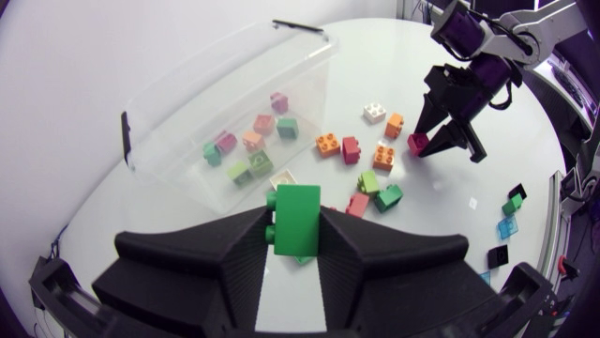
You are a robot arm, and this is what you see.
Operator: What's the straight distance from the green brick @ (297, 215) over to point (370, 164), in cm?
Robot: 25.7 centimeters
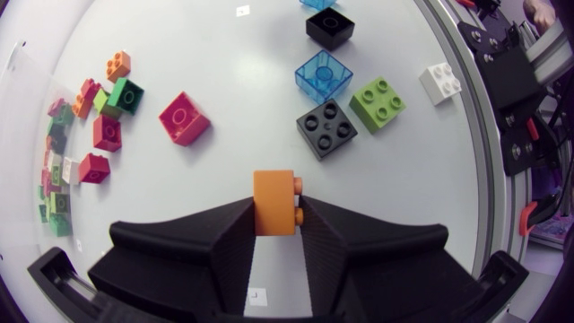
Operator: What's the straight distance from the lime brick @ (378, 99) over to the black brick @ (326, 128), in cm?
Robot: 4.7 centimeters
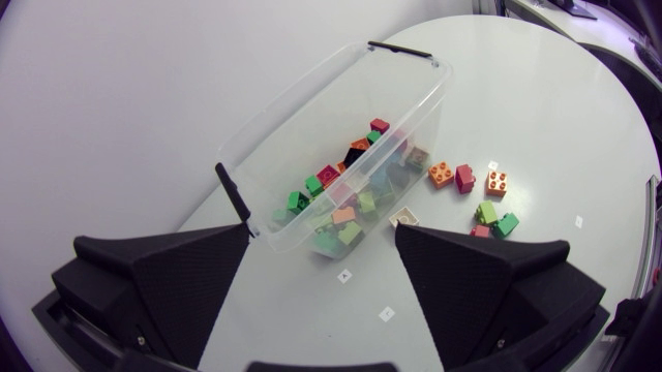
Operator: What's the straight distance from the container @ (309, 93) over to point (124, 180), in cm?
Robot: 44.1 centimeters
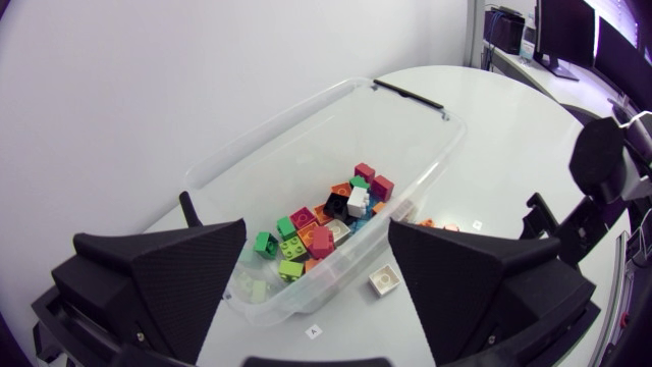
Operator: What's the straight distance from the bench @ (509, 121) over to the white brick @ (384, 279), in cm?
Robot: 54.1 centimeters
